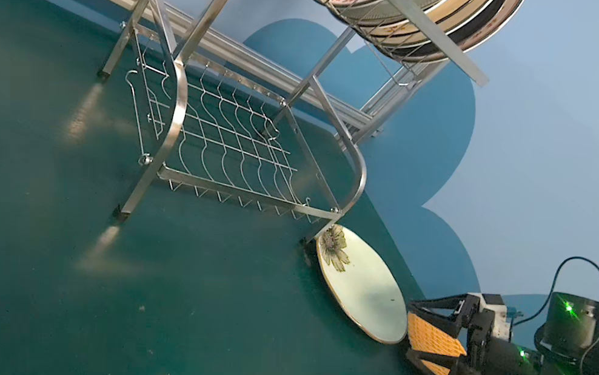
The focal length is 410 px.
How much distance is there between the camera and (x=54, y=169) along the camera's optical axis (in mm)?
382

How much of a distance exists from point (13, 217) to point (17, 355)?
11.0 cm

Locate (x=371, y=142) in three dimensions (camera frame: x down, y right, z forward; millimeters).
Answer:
(-103, 171, 1028)

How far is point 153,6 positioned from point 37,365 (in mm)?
343

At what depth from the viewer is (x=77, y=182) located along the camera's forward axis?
393mm

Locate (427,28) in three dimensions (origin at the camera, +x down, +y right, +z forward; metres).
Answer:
(-0.139, 0.117, 0.390)

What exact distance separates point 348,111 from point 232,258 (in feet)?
1.79

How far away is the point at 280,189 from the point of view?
666 millimetres

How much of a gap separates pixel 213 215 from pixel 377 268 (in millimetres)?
334

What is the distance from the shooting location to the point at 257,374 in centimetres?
42.9

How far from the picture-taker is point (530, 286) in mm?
800

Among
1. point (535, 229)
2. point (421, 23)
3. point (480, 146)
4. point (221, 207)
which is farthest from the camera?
point (480, 146)

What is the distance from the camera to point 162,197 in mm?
470

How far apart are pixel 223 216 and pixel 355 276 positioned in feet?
0.85

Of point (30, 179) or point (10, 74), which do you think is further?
point (10, 74)

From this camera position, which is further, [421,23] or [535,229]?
[535,229]

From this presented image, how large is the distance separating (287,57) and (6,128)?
55.1 cm

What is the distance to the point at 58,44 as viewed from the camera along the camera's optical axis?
0.48 m

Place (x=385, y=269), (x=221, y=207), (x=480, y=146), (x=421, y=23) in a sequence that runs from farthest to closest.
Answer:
(x=480, y=146)
(x=385, y=269)
(x=221, y=207)
(x=421, y=23)

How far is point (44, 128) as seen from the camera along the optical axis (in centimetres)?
39.9

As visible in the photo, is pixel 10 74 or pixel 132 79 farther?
pixel 132 79

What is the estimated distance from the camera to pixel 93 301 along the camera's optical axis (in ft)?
1.12

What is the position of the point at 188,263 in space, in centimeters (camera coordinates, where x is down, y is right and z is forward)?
(7.8, -12.6, 44.3)
